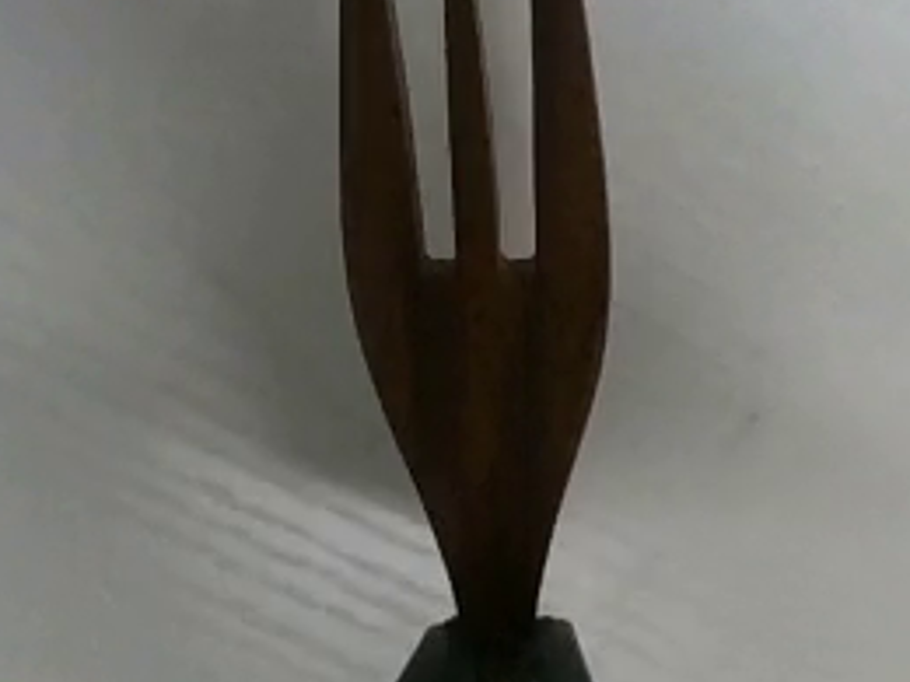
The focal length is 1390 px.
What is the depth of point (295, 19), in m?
0.136
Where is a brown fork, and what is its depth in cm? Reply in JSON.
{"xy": [484, 344], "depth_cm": 13.6}
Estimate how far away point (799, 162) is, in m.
0.147
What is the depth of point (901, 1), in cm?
14.0
